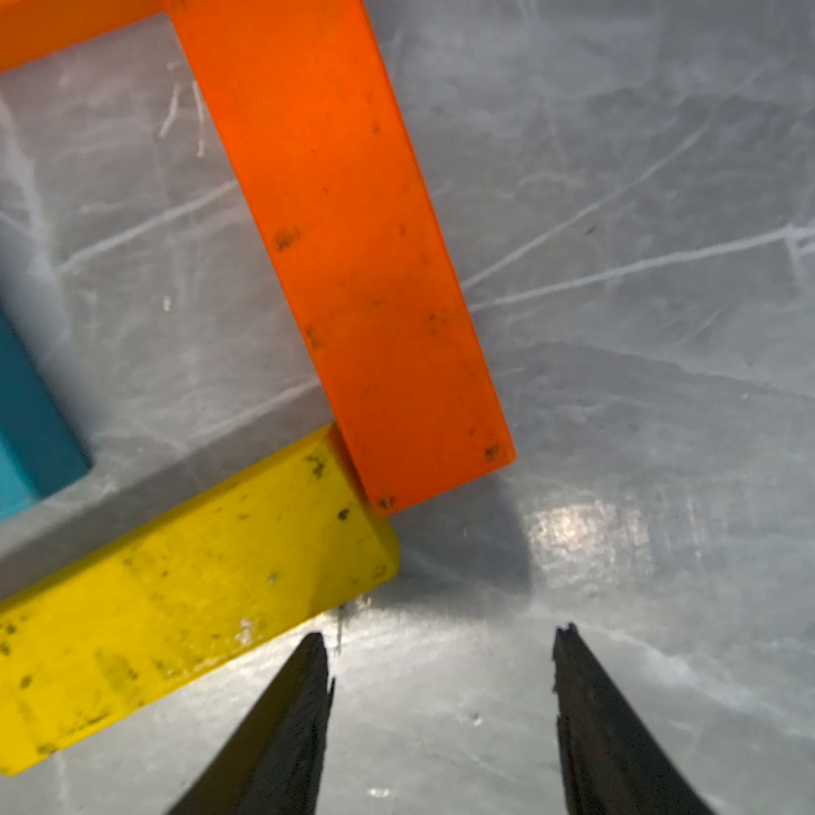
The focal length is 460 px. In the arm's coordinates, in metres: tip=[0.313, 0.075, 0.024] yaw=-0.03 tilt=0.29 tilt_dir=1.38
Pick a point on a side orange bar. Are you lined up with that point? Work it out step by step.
Side orange bar: pixel (287, 66)
Where the gripper would land: (443, 615)
Gap right in the image ≈ -0.027 m
Gap up in the image ≈ 0.102 m
Image right, in the arm's axes = (cos(yaw), sin(yaw)) = (cos(-0.03), sin(-0.03)) = (1.000, -0.030)
Image up, in the arm's axes = (-sin(yaw), cos(yaw)) = (0.030, 1.000)
Move = gap right × image right + gap up × image up = -0.027 × (1.000, -0.030) + 0.102 × (0.030, 1.000) = (-0.024, 0.103) m
New position = tip + move = (0.313, 0.075) + (-0.024, 0.103) = (0.289, 0.178) m
Length of the move = √((-0.024)² + 0.103²) = 0.106 m
Lined up (within 0.02 m)? 0.106 ≥ 0.02, so no
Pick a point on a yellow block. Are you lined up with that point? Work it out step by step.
Yellow block: pixel (278, 545)
Where the gripper would land: (443, 615)
Gap right in the image ≈ -0.034 m
Gap up in the image ≈ 0.024 m
Image right, in the arm's axes = (cos(yaw), sin(yaw)) = (cos(-0.03), sin(-0.03)) = (1.000, -0.030)
Image up, in the arm's axes = (-sin(yaw), cos(yaw)) = (0.030, 1.000)
Move = gap right × image right + gap up × image up = -0.034 × (1.000, -0.030) + 0.024 × (0.030, 1.000) = (-0.033, 0.025) m
New position = tip + move = (0.313, 0.075) + (-0.033, 0.025) = (0.280, 0.100) m
Length of the move = √((-0.033)² + 0.025²) = 0.041 m
Lined up (within 0.02 m)? 0.041 ≥ 0.02, so no
